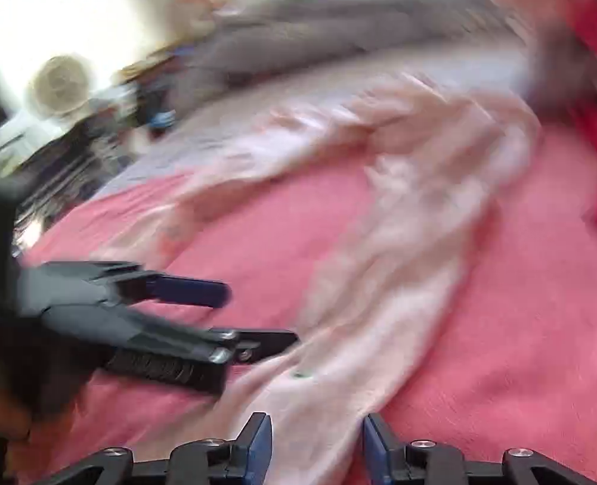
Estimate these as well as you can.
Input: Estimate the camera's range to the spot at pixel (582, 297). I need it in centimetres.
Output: 19
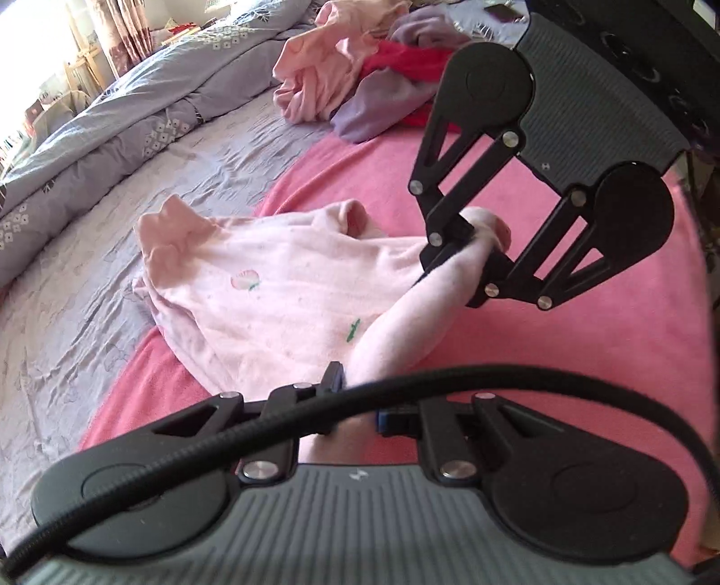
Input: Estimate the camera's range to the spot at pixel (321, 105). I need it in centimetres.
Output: 52
